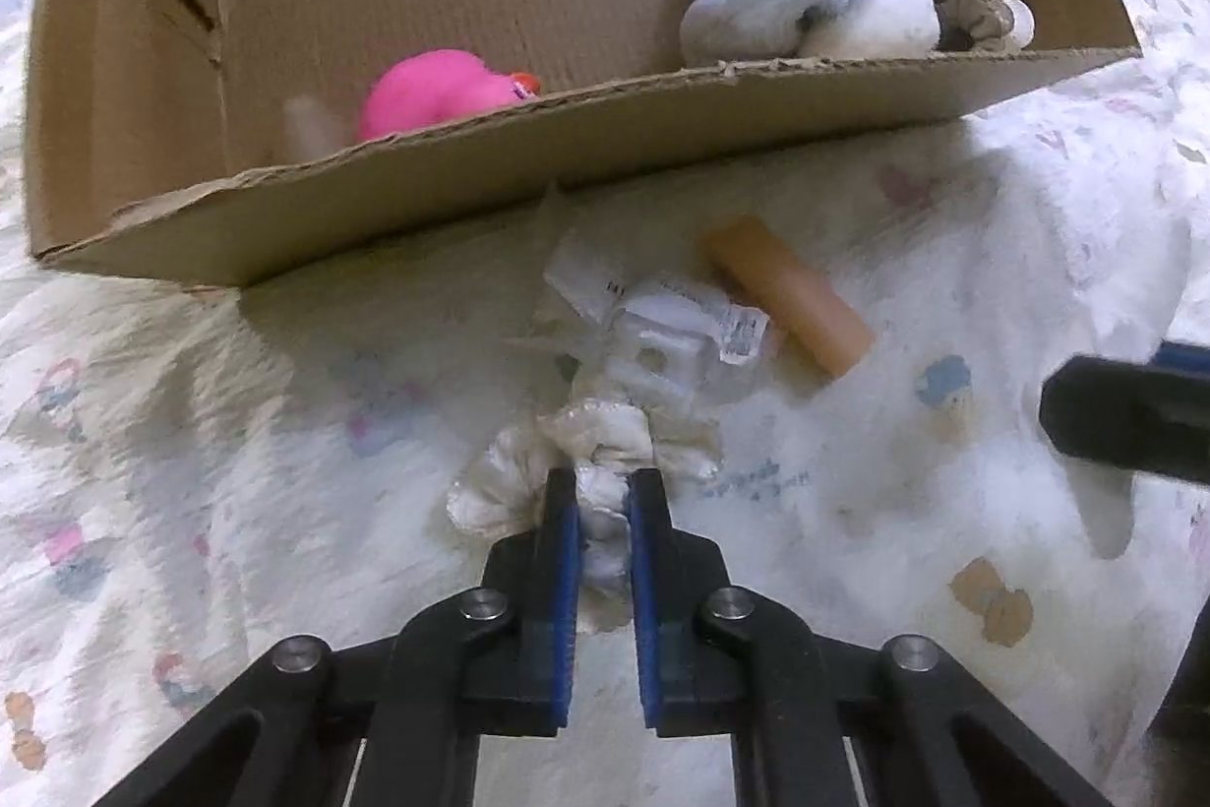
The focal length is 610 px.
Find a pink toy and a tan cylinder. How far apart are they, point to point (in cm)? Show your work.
Pink toy: pixel (433, 104), depth: about 13.4 cm
Tan cylinder: pixel (792, 296), depth: about 15.0 cm
Offset in the image plane: about 10.0 cm
Depth offset = 15.0 - 13.4 = 1.6 cm
Total distance = sqrt(offset in the image plane^2 + depth offset^2) = sqrt(10.0^2 + 1.6^2) = 10.1 cm
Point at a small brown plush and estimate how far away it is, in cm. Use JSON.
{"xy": [989, 16], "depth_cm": 16.7}
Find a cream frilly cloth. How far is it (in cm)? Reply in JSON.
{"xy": [600, 444], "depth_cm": 11.8}
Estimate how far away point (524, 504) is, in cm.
12.3
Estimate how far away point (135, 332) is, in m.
0.135
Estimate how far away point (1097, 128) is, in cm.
20.4
